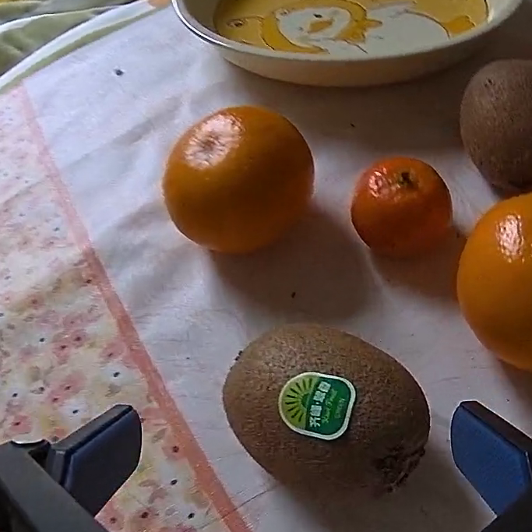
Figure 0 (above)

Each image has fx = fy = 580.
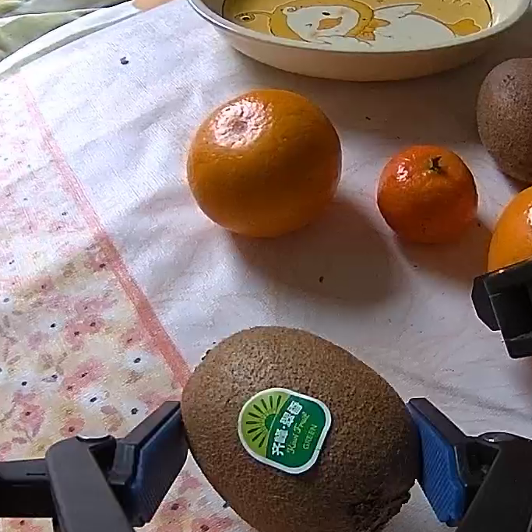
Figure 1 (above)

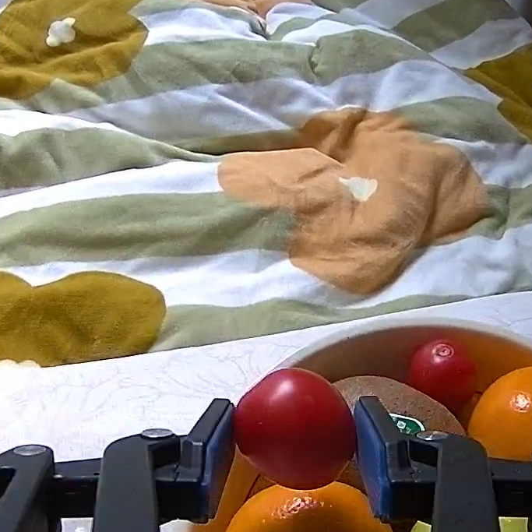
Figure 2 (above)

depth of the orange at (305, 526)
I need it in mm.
169mm.
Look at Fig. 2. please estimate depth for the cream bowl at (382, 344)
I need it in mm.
238mm.
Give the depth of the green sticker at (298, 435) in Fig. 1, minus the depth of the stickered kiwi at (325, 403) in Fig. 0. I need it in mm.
-35mm.
